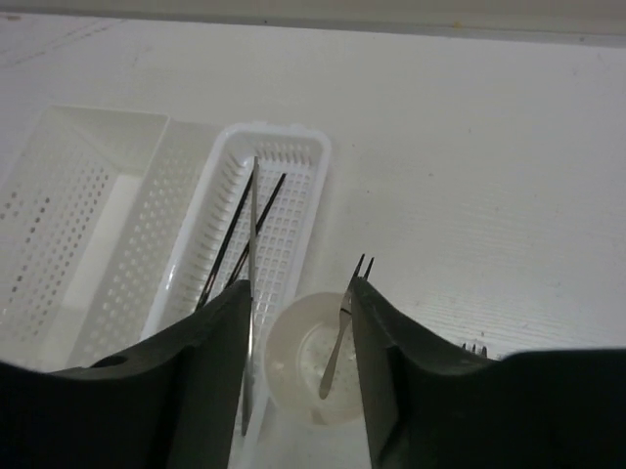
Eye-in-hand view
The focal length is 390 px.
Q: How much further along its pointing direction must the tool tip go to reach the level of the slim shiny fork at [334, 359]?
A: 3.5 cm.
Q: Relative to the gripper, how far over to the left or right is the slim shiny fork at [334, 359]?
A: Something like 2.0 cm to the right.
